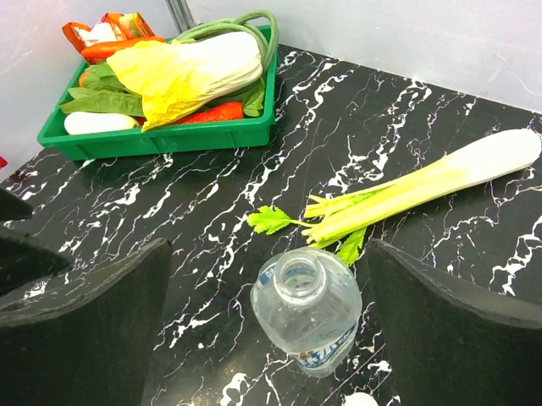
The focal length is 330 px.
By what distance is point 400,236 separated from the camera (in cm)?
39.5

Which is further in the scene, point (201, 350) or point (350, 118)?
point (350, 118)

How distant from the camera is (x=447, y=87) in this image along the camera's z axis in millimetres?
515

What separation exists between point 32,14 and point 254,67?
15.25 inches

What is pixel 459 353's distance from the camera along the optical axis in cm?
7.4

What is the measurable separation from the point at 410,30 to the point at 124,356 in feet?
1.80

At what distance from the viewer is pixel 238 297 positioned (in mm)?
387

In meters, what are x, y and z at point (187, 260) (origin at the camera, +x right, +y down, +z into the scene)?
(-0.111, 0.068, 0.423)

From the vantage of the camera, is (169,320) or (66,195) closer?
(169,320)

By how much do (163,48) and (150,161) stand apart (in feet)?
0.57

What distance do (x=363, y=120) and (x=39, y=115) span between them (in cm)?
57.4

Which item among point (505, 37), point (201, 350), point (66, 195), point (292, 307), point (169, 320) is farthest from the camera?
point (66, 195)

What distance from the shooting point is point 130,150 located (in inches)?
20.63

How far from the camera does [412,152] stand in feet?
1.50

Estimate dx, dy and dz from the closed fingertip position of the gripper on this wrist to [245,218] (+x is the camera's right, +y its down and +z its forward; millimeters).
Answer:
(-37, -3, 294)

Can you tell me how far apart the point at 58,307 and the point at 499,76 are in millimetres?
567

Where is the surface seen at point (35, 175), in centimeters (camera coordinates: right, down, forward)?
(-40.5, -5.3, 55.7)

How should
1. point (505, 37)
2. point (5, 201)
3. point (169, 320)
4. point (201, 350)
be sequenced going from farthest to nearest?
point (505, 37) > point (169, 320) > point (201, 350) > point (5, 201)

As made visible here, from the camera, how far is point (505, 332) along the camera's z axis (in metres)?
0.06

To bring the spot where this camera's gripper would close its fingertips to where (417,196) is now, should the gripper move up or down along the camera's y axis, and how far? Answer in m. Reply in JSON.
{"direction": "up", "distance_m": 0.031}

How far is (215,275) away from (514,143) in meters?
0.39

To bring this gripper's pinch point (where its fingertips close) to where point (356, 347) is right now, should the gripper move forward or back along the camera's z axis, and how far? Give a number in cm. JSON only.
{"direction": "forward", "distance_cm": 18.9}

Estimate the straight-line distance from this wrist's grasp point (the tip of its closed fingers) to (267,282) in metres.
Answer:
0.07

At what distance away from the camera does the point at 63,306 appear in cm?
7.7

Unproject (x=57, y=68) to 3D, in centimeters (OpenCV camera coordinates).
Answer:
(-39.3, -24.9, 59.3)

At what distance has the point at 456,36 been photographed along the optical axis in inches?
17.88

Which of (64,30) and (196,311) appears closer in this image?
(196,311)
